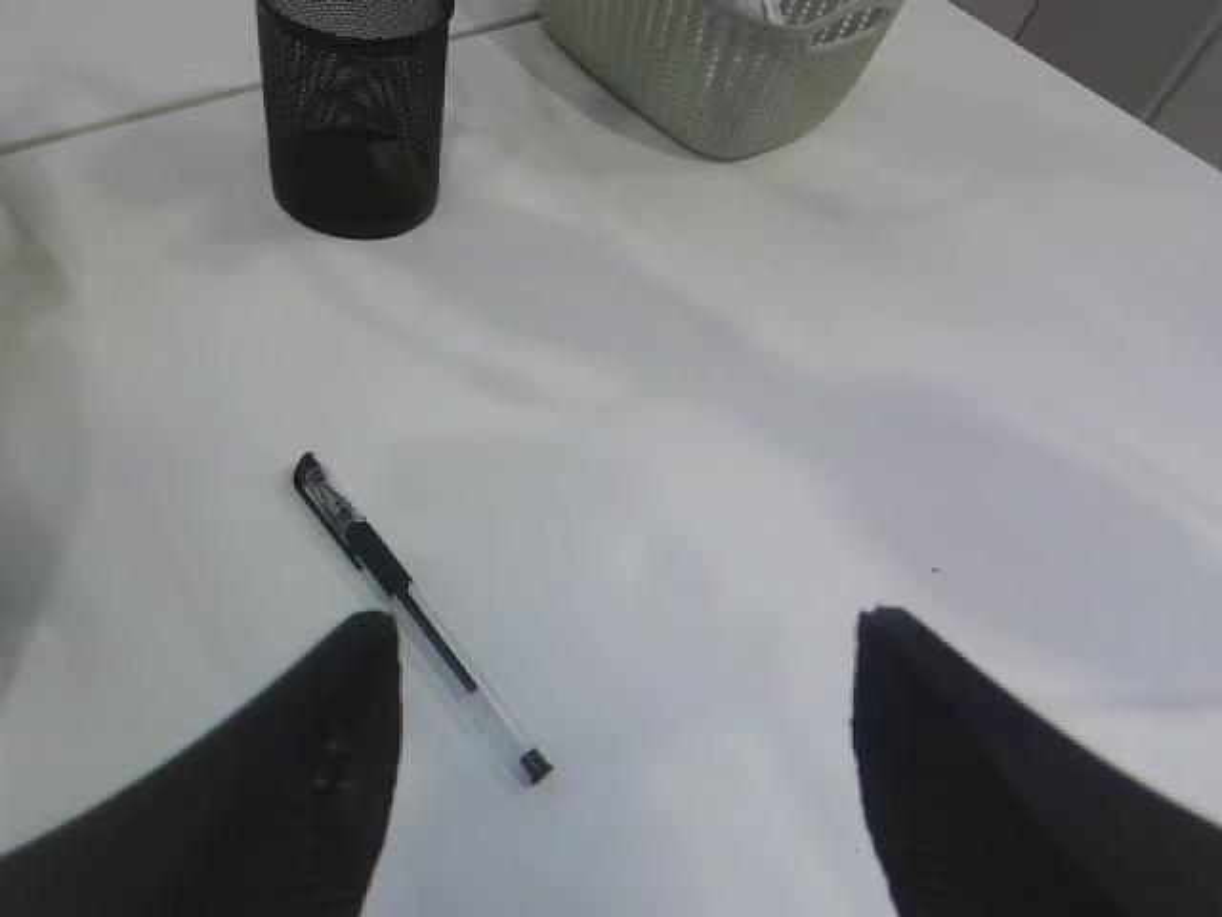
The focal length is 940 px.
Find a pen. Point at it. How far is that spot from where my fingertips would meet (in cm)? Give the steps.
Where the fingertips would meet: pixel (630, 674), depth ≈ 12.0 cm
Pen: pixel (333, 507), depth ≈ 35.1 cm
Forward = object depth - fingertip depth = 35.1 - 12.0 = 23.1 cm
Right of the fingertips ≈ -10.7 cm
Down from the fingertips ≈ -0.2 cm
Distance = sqrt(forward^2 + right^2 + down^2) = sqrt(23.1^2 + (-10.7)^2 + (-0.2)^2) = 25.5 cm
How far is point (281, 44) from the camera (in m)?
0.382
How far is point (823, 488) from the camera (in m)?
0.416
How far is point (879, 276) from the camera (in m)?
0.522
